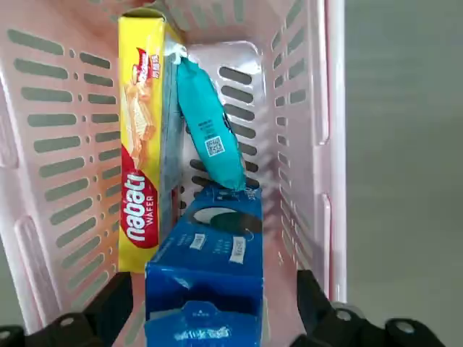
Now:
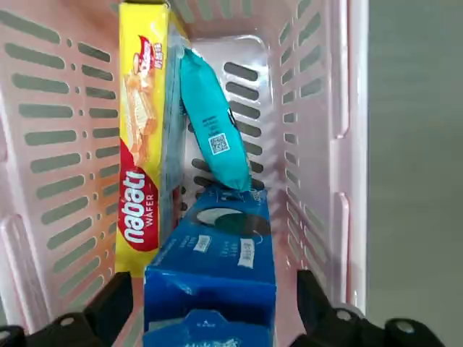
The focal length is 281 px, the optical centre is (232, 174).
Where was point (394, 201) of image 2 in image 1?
[384, 198]
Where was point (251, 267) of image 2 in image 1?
[241, 262]
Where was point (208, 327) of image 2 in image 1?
[203, 316]
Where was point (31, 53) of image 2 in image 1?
[37, 67]
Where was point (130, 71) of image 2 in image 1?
[129, 81]
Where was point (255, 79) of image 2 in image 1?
[249, 82]
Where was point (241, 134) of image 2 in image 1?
[237, 135]
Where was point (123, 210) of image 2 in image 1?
[125, 210]
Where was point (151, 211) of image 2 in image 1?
[151, 211]
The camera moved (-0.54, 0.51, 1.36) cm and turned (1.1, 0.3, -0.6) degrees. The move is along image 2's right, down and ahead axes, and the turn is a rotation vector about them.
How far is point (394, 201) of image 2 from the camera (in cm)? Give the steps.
Same point in image 1: (384, 198)
Lens distortion: small
With the camera's turn undone = (384, 198) rotated by (-1.1, -0.3, 0.6) degrees = (382, 205)
Shift in x = 382 - 394 = -12 px
Pixels from centre = 382 - 232 = 150 px
Depth = (focal length × move right - pixels from centre × move ahead) / shift = (281 × (-0.54) - 150 × 1.36) / (-12) = (-151.74 - 204) / (-12) = -355.74 / (-12) = 29.6 cm
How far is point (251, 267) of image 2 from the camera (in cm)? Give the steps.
Same point in image 1: (241, 262)
Lens distortion: small
With the camera's turn undone = (241, 262) rotated by (-1.1, -0.3, 0.6) degrees = (239, 268)
Shift in x = 239 - 251 = -12 px
Pixels from centre = 239 - 232 = 7 px
Depth = (focal length × move right - pixels from centre × move ahead) / shift = (281 × (-0.54) - 7 × 1.36) / (-12) = (-151.74 - 9.52) / (-12) = -161.26 / (-12) = 13.4 cm
